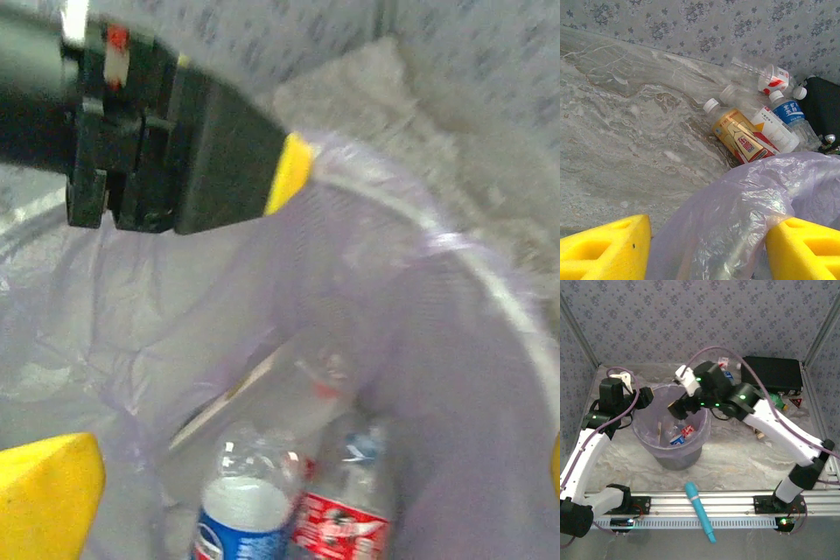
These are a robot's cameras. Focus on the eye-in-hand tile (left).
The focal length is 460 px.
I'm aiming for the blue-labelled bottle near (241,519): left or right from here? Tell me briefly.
left

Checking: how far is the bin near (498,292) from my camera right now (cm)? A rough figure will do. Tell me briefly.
It's roughly 18 cm from the lens.

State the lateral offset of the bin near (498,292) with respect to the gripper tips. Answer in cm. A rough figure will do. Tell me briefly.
Best guess: 7 cm right.

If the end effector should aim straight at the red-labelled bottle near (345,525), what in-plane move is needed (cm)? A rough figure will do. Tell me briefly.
1 cm right and 19 cm down should do it.

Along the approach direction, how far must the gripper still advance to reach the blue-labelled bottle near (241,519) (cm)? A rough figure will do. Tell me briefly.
Looks like 11 cm.

